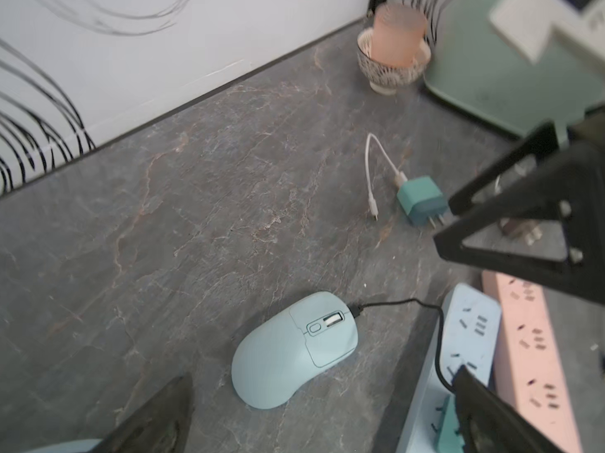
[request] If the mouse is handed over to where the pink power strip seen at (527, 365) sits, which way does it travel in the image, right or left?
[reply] right
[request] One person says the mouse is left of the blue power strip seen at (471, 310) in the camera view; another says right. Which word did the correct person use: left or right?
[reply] left
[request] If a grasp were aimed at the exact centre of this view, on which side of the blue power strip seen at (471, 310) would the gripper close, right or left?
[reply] left
